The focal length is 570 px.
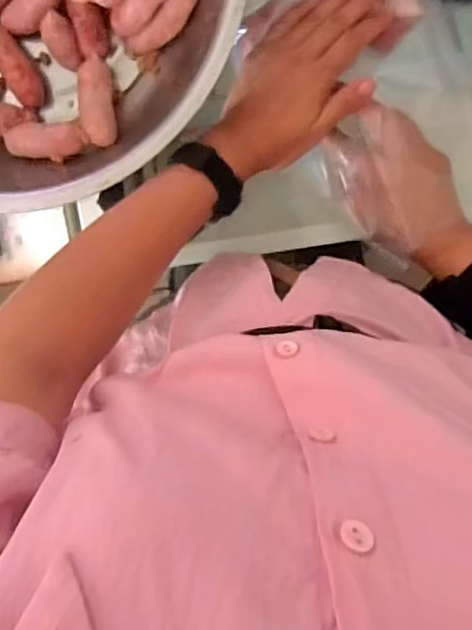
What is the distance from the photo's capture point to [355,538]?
200 millimetres

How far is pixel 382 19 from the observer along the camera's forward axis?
46.1 cm

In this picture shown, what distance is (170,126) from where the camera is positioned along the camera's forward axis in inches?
16.33

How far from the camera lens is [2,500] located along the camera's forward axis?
242 mm

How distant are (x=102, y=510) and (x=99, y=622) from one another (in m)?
0.036

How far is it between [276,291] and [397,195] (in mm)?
134

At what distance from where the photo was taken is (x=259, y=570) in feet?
0.620

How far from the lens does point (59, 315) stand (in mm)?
346

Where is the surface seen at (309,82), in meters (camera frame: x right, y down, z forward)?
(0.057, -0.186, 0.444)

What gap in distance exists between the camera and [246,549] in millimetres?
193

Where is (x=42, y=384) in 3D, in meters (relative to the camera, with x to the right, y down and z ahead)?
(-0.117, 0.040, 0.338)

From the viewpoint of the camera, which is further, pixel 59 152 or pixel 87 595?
pixel 59 152

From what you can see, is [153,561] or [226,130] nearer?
[153,561]

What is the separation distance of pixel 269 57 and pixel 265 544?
0.380 meters

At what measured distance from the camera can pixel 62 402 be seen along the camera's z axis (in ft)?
1.145

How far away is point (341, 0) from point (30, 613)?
46.9 cm

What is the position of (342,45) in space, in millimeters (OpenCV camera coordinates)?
(83, -215, 443)

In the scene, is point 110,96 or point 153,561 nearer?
point 153,561

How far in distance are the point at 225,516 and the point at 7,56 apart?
0.451 m

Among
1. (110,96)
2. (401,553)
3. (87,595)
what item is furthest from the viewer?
(110,96)

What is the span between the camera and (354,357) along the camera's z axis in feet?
0.963

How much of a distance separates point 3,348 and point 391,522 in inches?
8.97

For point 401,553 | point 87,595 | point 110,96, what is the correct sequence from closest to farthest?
point 87,595
point 401,553
point 110,96
